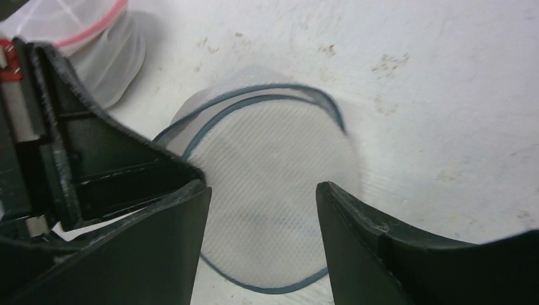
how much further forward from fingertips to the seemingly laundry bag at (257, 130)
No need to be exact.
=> 6 centimeters
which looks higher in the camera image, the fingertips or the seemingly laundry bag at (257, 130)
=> the seemingly laundry bag at (257, 130)
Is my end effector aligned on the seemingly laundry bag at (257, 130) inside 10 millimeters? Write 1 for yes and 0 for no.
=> 0
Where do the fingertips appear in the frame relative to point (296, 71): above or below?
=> below
